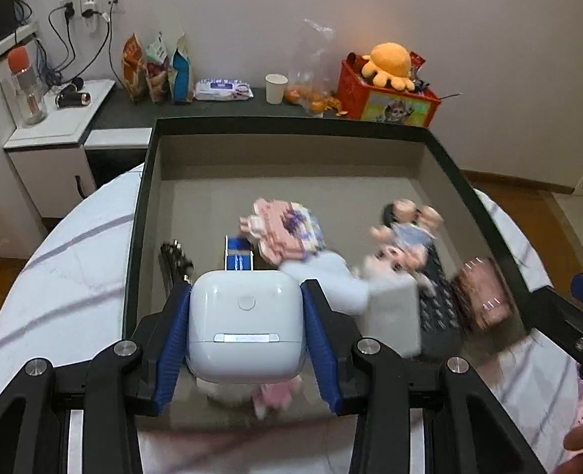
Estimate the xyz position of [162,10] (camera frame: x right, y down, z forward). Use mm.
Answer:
(-395, -734, 744)

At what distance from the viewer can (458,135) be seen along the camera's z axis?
1.374m

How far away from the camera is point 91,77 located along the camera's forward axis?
855mm

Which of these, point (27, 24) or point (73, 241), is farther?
point (27, 24)

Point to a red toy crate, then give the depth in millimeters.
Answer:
(388,99), 910 millimeters

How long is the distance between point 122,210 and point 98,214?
2.3cm

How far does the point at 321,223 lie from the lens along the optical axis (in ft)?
0.880

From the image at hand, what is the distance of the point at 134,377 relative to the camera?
0.214 feet

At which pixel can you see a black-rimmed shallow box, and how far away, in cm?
(137, 229), 17.1 cm

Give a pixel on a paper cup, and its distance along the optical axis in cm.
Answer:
(275, 88), 94.5 cm

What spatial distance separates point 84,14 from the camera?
645 millimetres

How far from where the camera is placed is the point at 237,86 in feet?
3.176

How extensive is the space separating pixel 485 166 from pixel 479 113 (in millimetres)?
429

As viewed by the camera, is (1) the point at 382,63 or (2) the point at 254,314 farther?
(1) the point at 382,63

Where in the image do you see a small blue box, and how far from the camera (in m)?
(238,257), 0.212 m

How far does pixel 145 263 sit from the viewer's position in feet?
0.604

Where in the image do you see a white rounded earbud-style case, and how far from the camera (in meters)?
[245, 330], 0.100 meters

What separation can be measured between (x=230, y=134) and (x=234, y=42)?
85.4 cm

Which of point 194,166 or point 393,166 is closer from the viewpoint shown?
point 194,166

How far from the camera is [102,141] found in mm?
738

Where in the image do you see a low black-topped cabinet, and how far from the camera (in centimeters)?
(230, 106), 93.5 centimeters

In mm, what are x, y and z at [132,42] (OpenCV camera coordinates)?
(-491, -619, 750)

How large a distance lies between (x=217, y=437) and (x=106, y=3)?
45.37 inches
